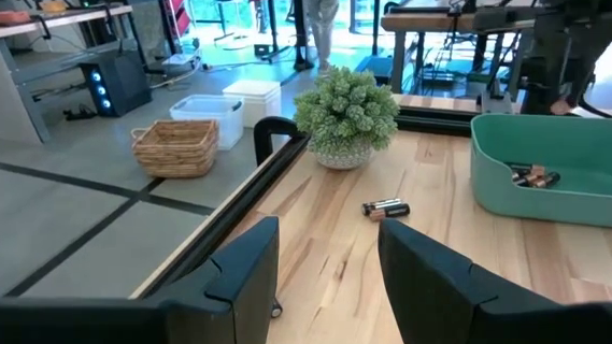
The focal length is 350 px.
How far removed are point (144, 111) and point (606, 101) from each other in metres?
3.718

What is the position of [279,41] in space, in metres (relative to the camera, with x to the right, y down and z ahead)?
(-0.365, -1.756, 4.679)

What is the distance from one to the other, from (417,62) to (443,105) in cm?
236.5

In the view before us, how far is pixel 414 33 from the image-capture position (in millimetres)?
2106

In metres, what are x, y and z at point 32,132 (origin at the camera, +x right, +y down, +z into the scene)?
(-2.093, -0.301, 2.605)

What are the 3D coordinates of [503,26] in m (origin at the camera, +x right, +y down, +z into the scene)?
(0.204, -0.150, 0.360)

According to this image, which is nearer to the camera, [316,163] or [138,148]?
[316,163]

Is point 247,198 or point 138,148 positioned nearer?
point 247,198

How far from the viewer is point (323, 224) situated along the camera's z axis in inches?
16.96

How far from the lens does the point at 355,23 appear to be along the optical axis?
4634 mm

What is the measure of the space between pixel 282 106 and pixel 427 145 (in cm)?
247.9

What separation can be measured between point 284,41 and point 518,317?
4965mm

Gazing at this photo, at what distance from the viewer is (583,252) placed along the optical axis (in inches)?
14.41

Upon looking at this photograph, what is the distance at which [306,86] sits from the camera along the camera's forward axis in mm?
3448

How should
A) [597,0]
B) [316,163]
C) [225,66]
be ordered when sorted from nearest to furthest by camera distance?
[597,0] < [316,163] < [225,66]

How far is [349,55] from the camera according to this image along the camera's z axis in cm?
391.7

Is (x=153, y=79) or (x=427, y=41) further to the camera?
(x=153, y=79)

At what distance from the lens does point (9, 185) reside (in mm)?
2168

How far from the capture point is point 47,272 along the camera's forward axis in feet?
4.978

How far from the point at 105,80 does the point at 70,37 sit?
3.011 ft

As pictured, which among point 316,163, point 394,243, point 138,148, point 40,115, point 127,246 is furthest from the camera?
point 40,115

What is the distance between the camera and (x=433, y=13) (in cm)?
174.9

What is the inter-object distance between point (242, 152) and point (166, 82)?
6.194ft
